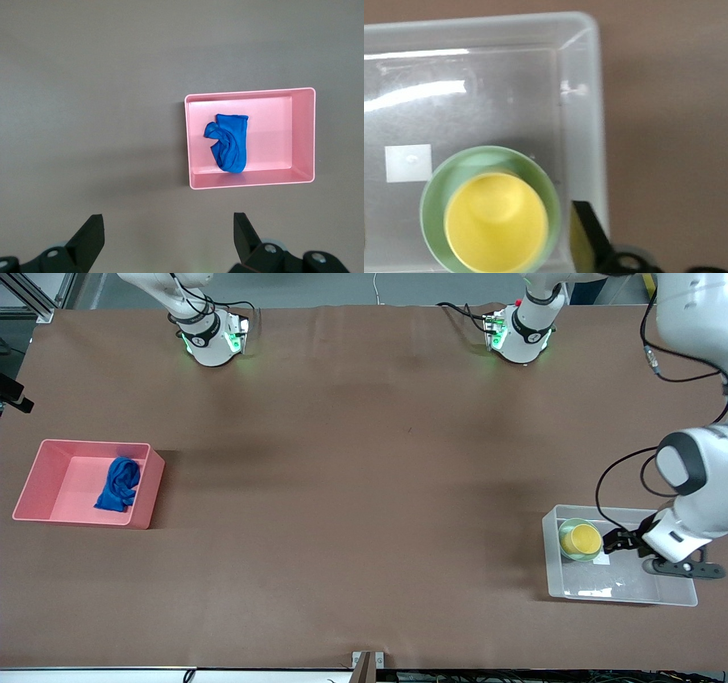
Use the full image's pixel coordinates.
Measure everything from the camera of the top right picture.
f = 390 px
The distance from the fingertips to the cup at 497,224 is 7 inches.
The Euclidean distance from the gripper fingertips to the bowl at 433,198 is 7 inches.
